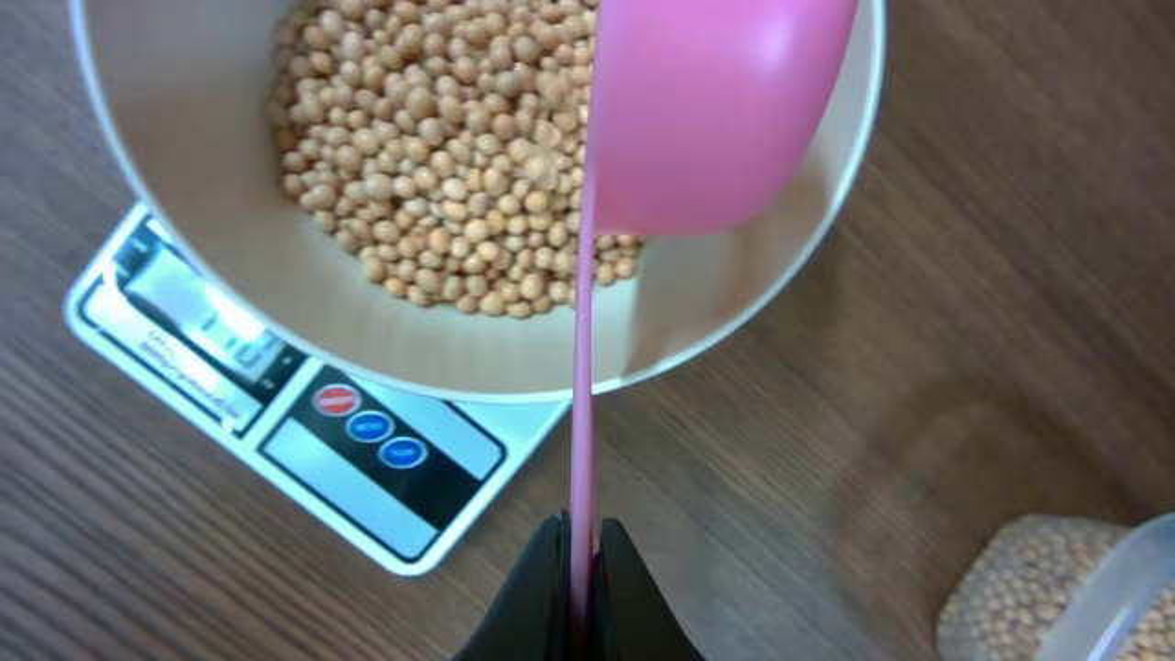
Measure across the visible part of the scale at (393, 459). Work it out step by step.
Real size ≈ 15.2 cm
Edge pixels: (119, 224), (493, 497)
Size in the image = √((493 - 119)² + (497 - 224)²) = 463 px
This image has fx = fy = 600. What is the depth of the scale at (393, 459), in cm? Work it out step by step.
Depth = focal length · real size / size in the image = 600 · 15.2 / 463 = 19.7 cm
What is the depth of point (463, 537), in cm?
22.4
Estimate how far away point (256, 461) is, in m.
0.201
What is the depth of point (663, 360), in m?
0.129
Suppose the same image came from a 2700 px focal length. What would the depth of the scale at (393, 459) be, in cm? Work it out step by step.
Depth = focal length · real size / size in the image = 2700 · 15.2 / 463 = 88.6 cm
